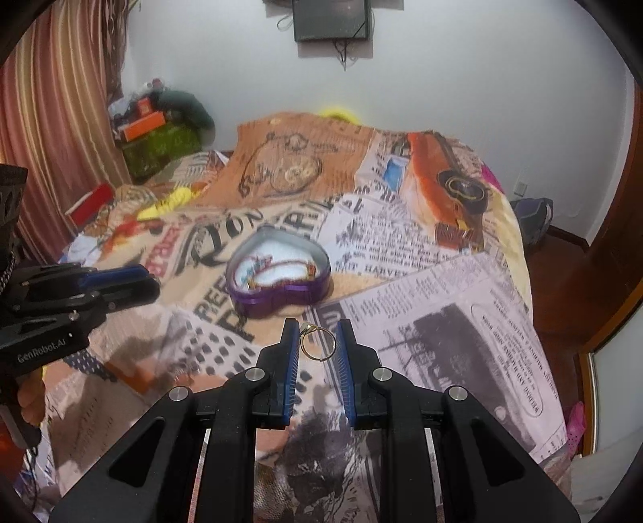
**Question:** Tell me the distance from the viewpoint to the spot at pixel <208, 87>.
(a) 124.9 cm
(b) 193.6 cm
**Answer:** a

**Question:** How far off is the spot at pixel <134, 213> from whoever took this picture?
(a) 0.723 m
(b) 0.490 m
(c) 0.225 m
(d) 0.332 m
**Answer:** a

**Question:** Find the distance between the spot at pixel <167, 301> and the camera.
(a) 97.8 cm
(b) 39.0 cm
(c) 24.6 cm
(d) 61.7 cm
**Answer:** c

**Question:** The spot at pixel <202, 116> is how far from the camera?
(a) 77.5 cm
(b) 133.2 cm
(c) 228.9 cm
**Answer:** b

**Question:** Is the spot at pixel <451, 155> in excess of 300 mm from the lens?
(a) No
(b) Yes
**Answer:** b

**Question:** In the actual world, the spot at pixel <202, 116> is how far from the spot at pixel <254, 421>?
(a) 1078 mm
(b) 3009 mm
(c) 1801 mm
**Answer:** c

